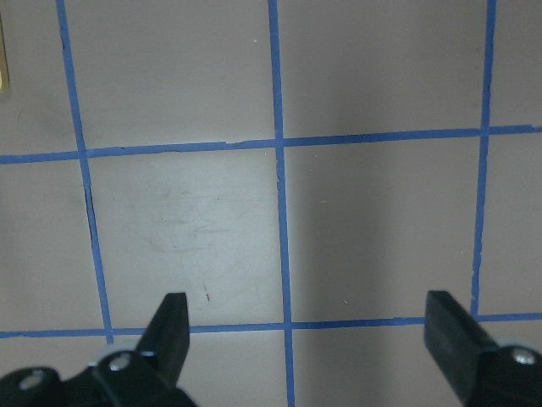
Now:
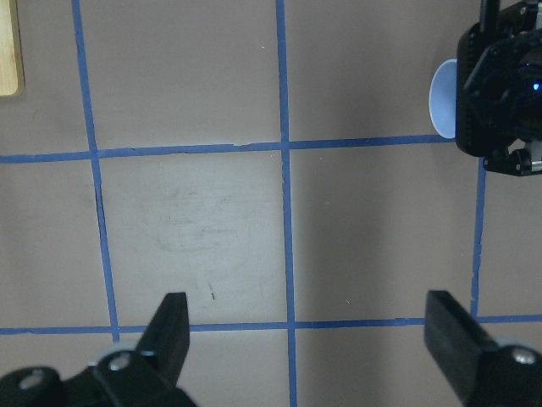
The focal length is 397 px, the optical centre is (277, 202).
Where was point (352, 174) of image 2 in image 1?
[349, 171]
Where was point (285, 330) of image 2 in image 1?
[282, 331]
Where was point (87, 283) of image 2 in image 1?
[79, 286]
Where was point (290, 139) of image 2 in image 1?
[285, 136]
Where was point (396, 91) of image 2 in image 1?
[394, 85]
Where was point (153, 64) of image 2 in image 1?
[141, 60]
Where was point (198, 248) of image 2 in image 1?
[192, 249]
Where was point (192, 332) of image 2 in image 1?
[190, 333]
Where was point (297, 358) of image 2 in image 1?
[294, 359]
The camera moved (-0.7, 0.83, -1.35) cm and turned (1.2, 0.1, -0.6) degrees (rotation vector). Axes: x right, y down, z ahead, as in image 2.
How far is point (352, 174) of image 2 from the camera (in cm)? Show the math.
Match in image 1: (349, 171)
Lens distortion: small
Without the rotation = (349, 171) rotated by (-1.2, -0.1, 0.6) degrees = (348, 180)
Parallax in y = 180 − 174 = 6 px, too small to triangulate
Depth by eye ≈ 48.7 cm
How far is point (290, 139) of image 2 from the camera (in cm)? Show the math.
Match in image 1: (285, 136)
Lens distortion: small
Without the rotation = (285, 136) rotated by (-1.2, -0.1, 0.6) degrees = (285, 145)
Parallax in y = 145 − 139 = 6 px, too small to triangulate
Depth by eye ≈ 48.2 cm
